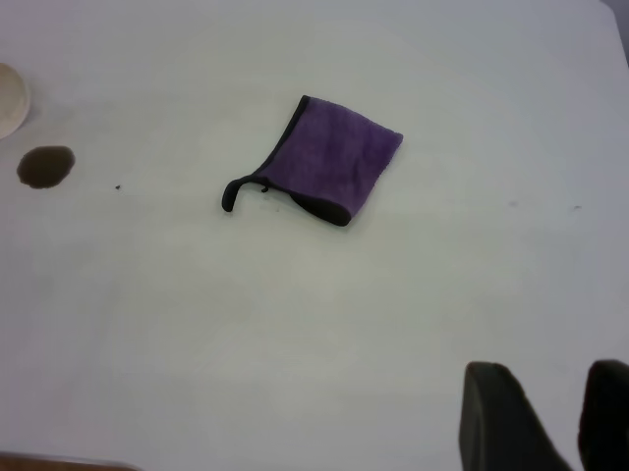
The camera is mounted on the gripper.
Question: please estimate depth for the rag at (334,162)
a. 22.6 inches
b. 36.2 inches
c. 14.1 inches
d. 8.8 inches
Answer: a. 22.6 inches

Question: Is point (154,393) farther from the camera than the stain at (45,165), or is it the other way around?
a. the stain at (45,165)
b. point (154,393)
Answer: a. the stain at (45,165)

Question: Give me the depth of point (181,168).
a. 22.5 inches
b. 2.6 inches
c. 11.0 inches
d. 5.4 inches
Answer: a. 22.5 inches

Question: distance from camera to point (575,259)?
a. 21.1 inches
b. 9.8 inches
Answer: a. 21.1 inches

Question: Which is nearer in depth, point (27,127) or point (35,429)?
a. point (27,127)
b. point (35,429)
Answer: b. point (35,429)

